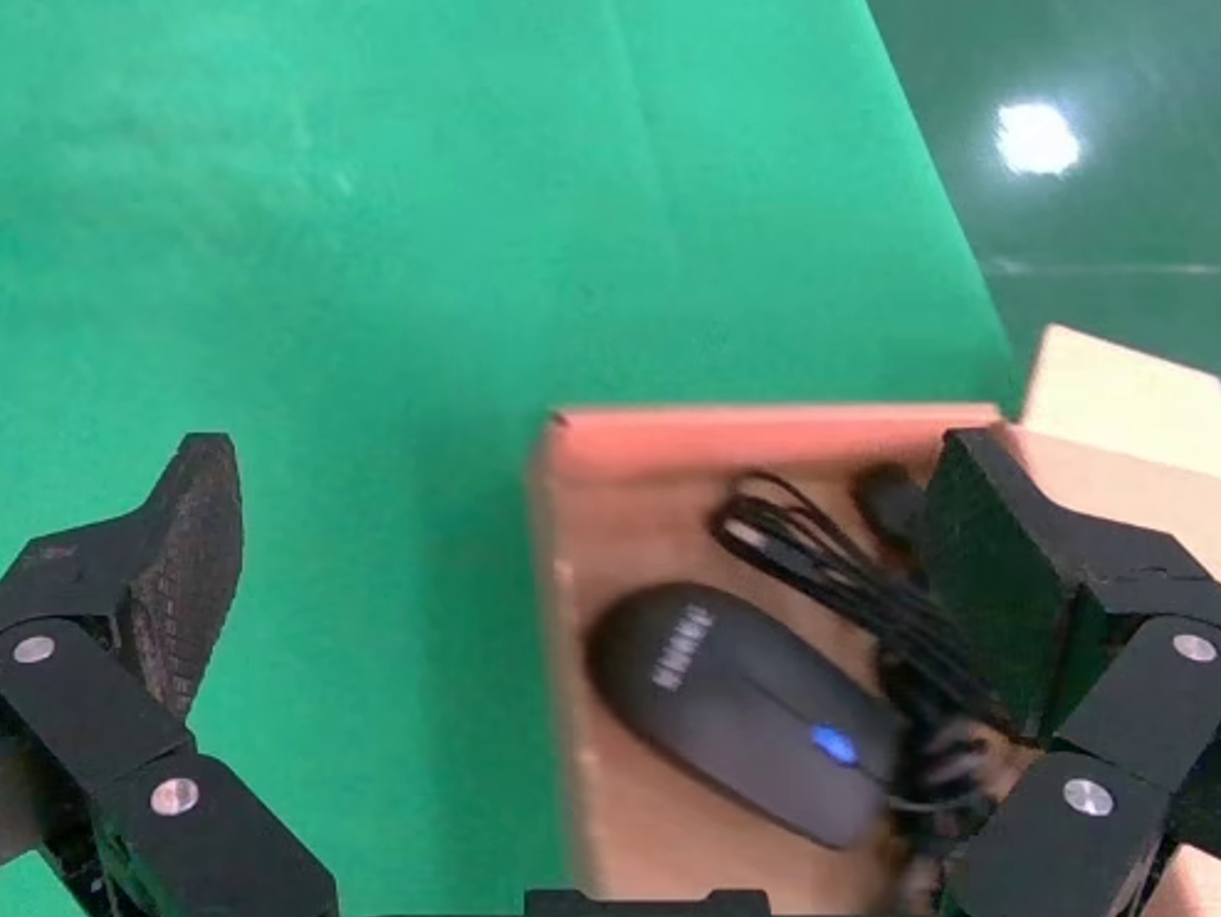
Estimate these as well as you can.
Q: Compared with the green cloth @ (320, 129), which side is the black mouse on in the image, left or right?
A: right
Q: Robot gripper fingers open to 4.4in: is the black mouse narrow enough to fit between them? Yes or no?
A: yes
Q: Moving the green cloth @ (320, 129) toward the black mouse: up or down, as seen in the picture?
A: down
